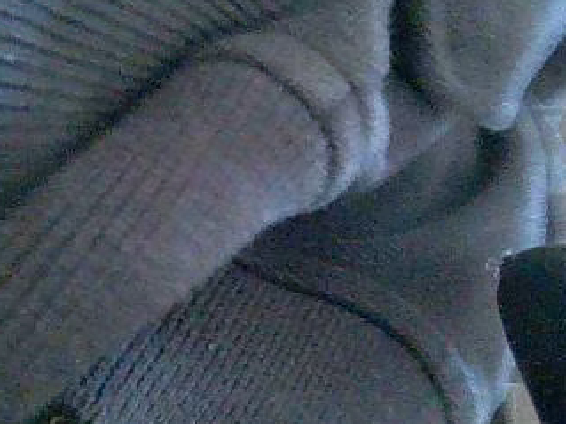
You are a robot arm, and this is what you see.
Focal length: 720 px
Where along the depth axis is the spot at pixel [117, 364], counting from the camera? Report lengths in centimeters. 6.4 centimeters
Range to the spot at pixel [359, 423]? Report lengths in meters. 0.087 meters
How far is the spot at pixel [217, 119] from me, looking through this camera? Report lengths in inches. 2.5 inches
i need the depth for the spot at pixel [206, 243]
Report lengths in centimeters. 6.3 centimeters
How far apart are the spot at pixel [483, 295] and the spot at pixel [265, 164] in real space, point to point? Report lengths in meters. 0.055 meters
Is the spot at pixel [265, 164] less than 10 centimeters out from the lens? Yep
